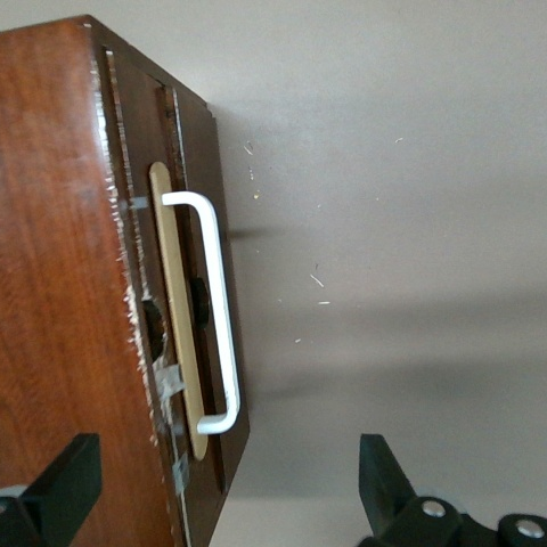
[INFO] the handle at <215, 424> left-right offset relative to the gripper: left: 19 mm
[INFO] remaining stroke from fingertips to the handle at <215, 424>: 133 mm
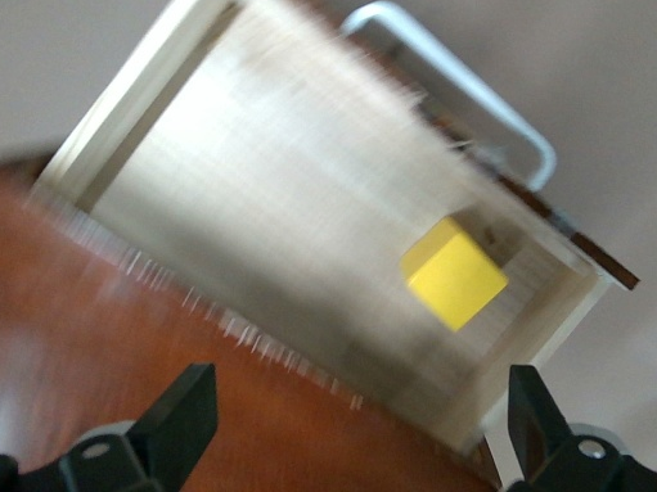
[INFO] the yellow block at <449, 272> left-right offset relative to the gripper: right: 45 mm
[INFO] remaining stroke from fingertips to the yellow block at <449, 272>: 154 mm
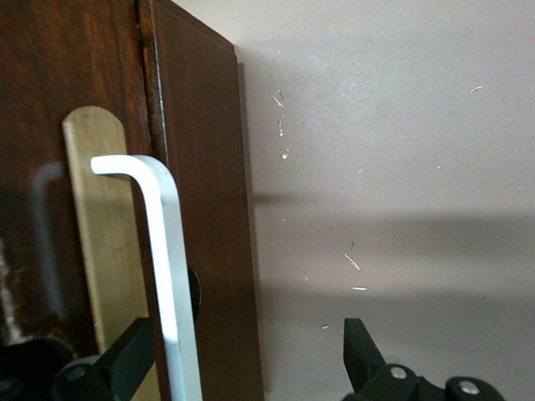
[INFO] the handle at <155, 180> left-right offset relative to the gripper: left: 34 mm
